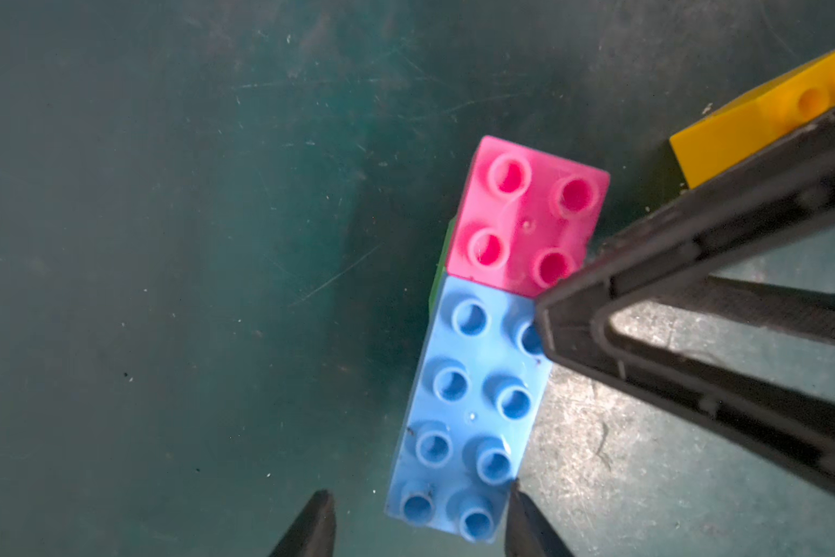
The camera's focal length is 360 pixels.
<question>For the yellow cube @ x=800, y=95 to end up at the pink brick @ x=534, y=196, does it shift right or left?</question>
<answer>left</answer>
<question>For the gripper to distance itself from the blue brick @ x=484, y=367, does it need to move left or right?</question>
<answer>left</answer>
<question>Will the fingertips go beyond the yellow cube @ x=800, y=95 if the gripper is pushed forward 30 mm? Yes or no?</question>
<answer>no</answer>
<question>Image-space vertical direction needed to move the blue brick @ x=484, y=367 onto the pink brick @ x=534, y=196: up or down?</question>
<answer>up</answer>
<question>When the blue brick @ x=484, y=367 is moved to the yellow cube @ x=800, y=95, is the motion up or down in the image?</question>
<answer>up</answer>
